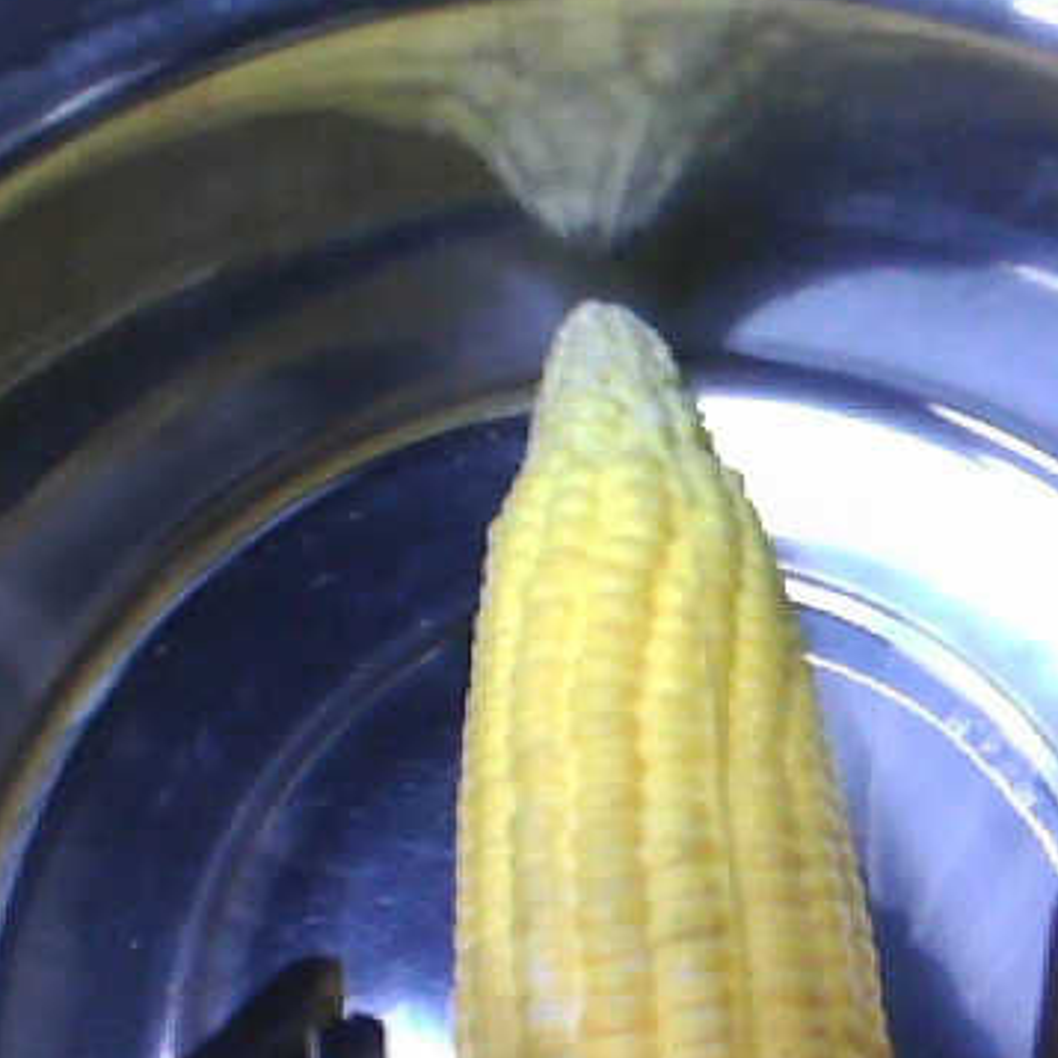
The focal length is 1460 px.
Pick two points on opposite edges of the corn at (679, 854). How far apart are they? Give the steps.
Physical size ~ 3.5 cm
Opposite edges: (460, 866), (847, 846)
Apparent size = sqrt((847 - 460)**2 + (866 - 846)**2) = 388 px
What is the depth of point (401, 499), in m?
0.212
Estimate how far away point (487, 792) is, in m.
0.128
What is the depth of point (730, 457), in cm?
21.2
